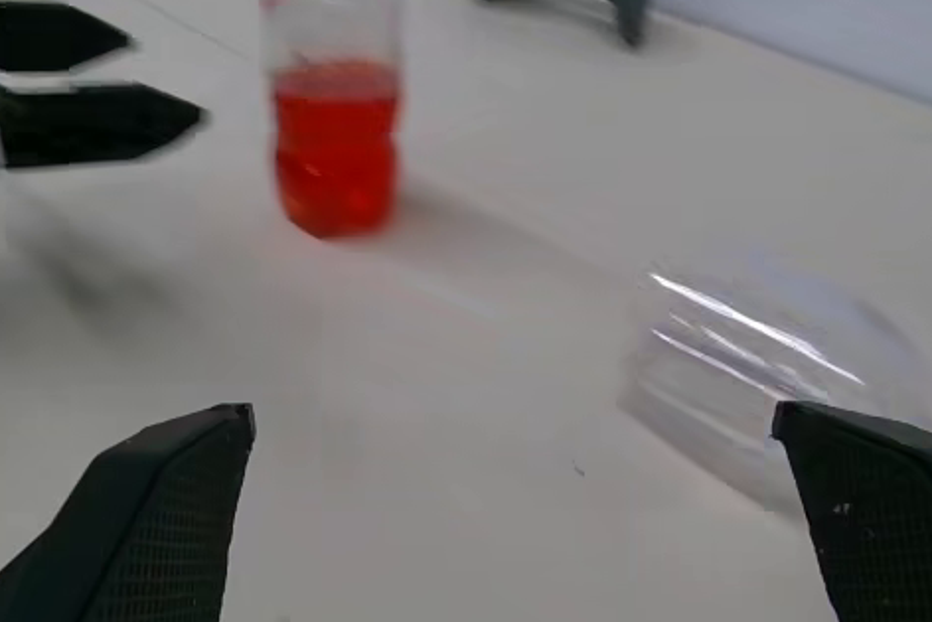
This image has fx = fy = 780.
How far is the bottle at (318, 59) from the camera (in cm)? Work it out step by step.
Real size: about 5.8 cm
Edges: (265, 59), (399, 59)
Size in pixels = 399 - 265 = 134 px
Distance = focal length * real size / size in pixels = 780 * 5.8 / 134 = 33.8 cm
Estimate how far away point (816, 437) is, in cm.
9.4
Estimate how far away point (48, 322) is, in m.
0.321
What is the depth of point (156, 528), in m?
0.071
